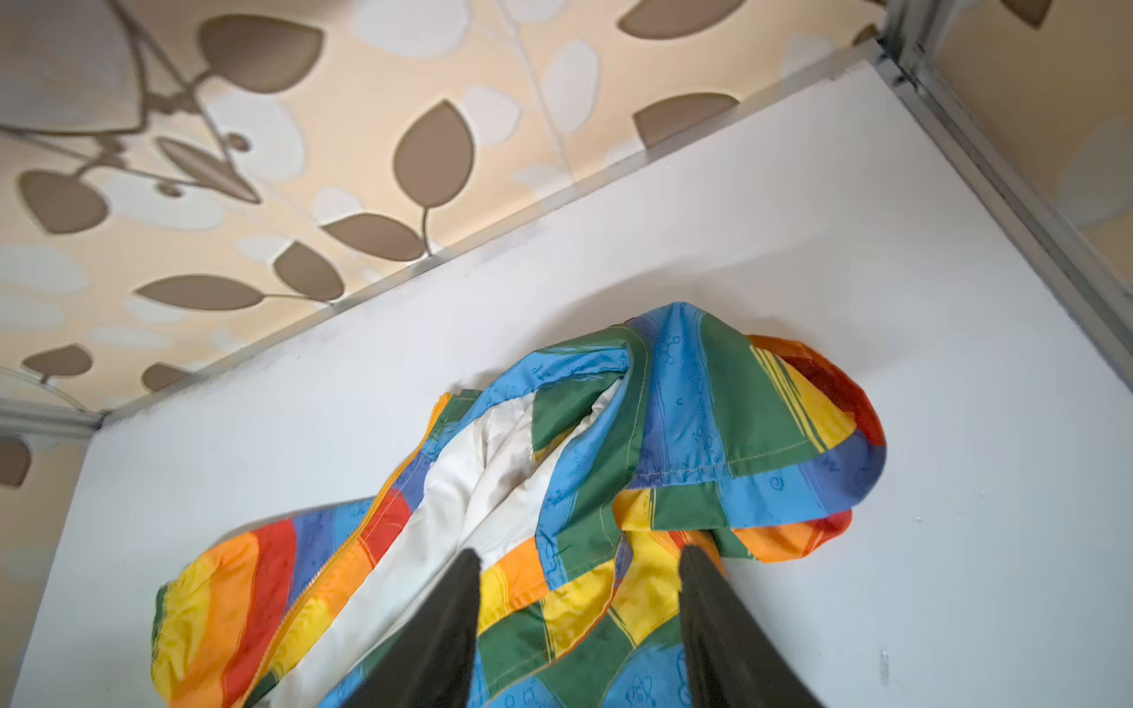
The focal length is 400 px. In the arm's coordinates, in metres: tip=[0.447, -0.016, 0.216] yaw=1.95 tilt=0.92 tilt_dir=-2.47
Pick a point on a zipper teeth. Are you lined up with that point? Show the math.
Zipper teeth: at (438, 409)
Spot straight below the gripper: (675, 541)
Offset right in the image ≈ -0.209 m
Offset up in the image ≈ 0.102 m
Image right, in the arm's axes = (cos(yaw), sin(yaw)) = (cos(1.95), sin(1.95)) = (-0.370, 0.929)
Image up, in the arm's axes = (-sin(yaw), cos(yaw)) = (-0.929, -0.370)
Move = offset right × image right + offset up × image up = -0.209 × (-0.370, 0.929) + 0.102 × (-0.929, -0.370) = (-0.017, -0.232) m
New position = tip + move = (0.447, -0.016) + (-0.017, -0.232) = (0.430, -0.248) m
Length of the move = √((-0.017)² + (-0.232)²) = 0.233 m
Lined up (within 0.02 m)? 0.233 ≥ 0.02, so no
